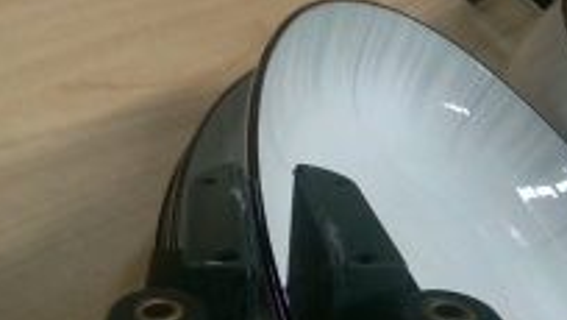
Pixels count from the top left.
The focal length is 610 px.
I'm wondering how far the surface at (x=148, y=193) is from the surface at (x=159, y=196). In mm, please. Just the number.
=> 4
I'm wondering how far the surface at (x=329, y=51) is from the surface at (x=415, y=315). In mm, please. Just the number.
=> 128
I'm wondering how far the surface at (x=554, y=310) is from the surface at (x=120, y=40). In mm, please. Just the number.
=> 177
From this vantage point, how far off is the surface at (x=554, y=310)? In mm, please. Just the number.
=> 214
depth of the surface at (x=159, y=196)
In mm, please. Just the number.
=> 183
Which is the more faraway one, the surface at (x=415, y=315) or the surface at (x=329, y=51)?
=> surface at (x=329, y=51)
